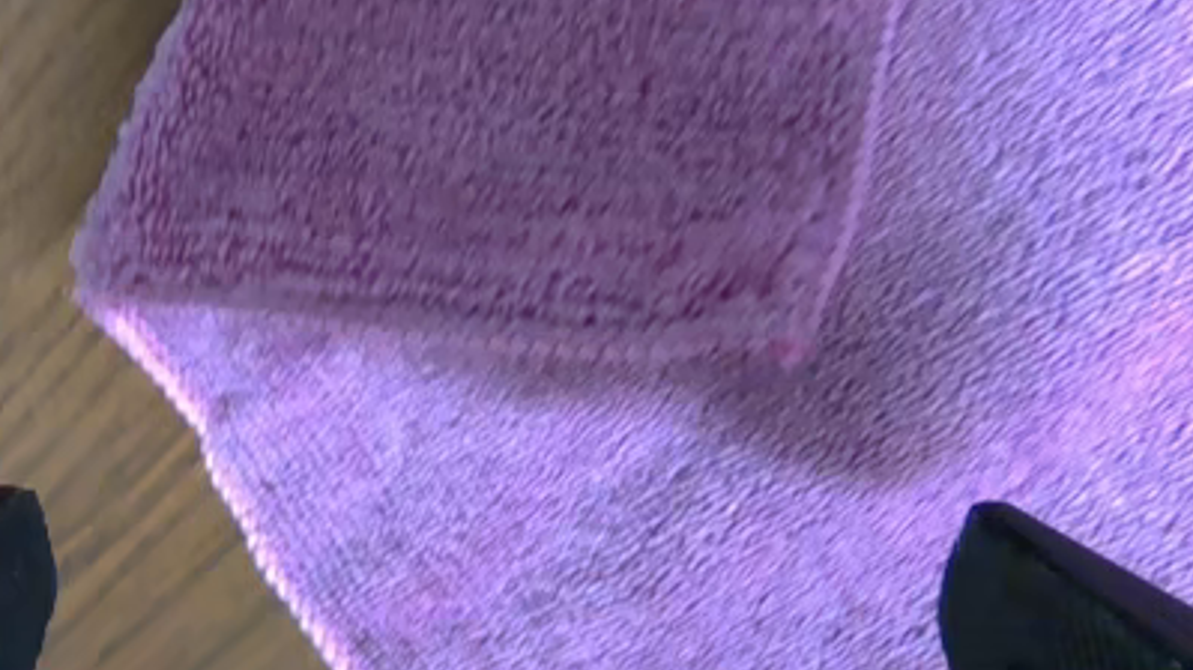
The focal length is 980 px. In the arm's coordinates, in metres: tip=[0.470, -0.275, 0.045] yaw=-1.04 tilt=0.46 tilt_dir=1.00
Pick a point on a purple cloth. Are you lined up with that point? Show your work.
Purple cloth: pixel (611, 545)
Going straight down, the gripper lands at: (549, 426)
Gap right in the image ~ 0.009 m
Gap up in the image ~ -0.017 m
Image right, in the arm's axes = (cos(yaw), sin(yaw)) = (cos(-1.04), sin(-1.04)) = (0.506, -0.862)
Image up, in the arm's axes = (-sin(yaw), cos(yaw)) = (0.862, 0.506)
Move = gap right * image right + gap up * image up = 0.009 * (0.506, -0.862) + (-0.017) * (0.862, 0.506) = (-0.010, -0.016) m
Goal = tip + move = (0.470, -0.275) + (-0.010, -0.016) = (0.460, -0.291) m
Length of the move = sqrt((-0.010)**2 + (-0.016)**2) = 0.019 m
Lined up (within 0.02 m)? 0.019 < 0.02, so yes
